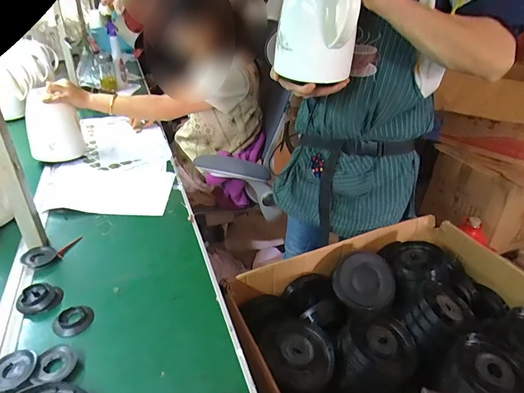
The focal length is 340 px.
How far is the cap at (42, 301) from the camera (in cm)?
61.3
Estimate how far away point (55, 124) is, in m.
0.972
